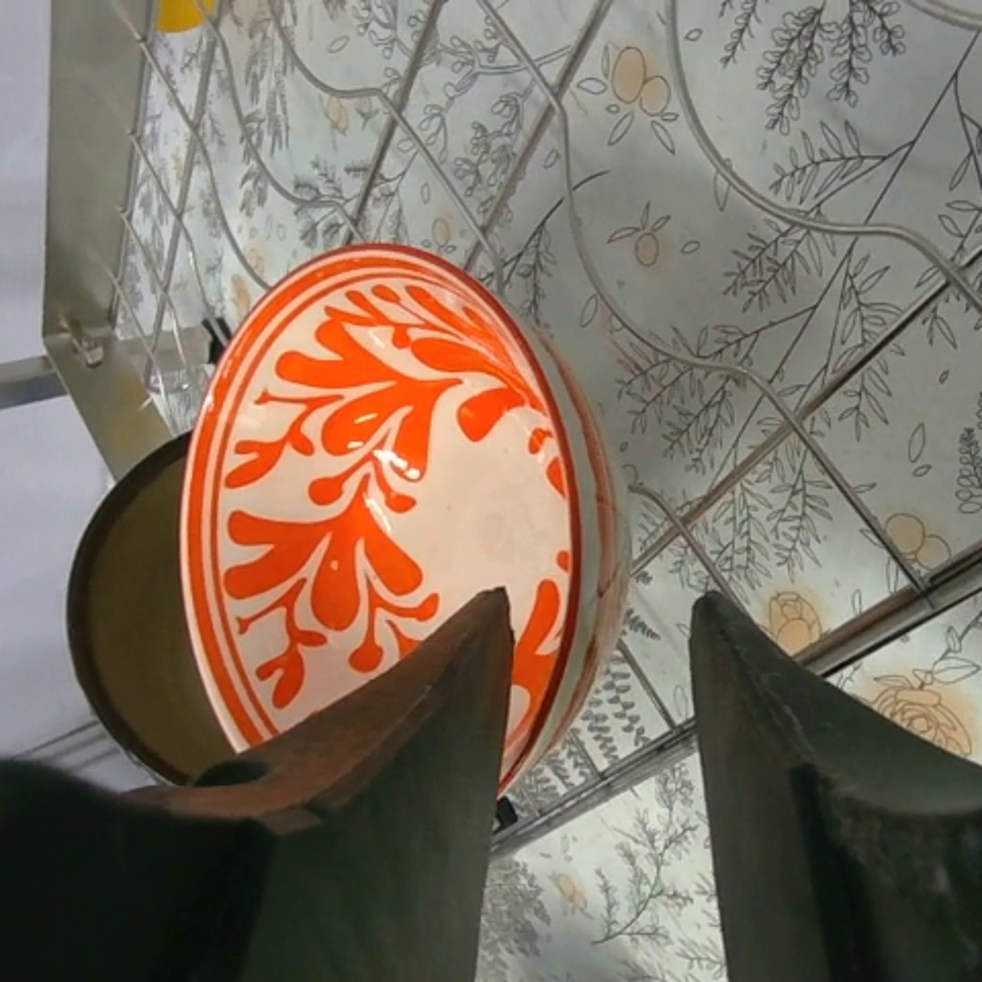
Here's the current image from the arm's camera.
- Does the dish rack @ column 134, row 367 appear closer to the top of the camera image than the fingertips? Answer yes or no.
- Yes.
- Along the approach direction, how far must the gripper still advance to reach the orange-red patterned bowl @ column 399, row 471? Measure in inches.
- Roughly 2.3 inches.
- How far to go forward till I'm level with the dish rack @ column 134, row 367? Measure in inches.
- About 8.6 inches, forward only.
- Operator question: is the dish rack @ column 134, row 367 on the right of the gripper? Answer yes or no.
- no
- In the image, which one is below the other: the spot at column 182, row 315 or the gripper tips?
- In the image, the gripper tips are below the spot at column 182, row 315.
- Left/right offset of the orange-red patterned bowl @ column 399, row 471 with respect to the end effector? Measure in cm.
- 4.7 centimetres left or so.
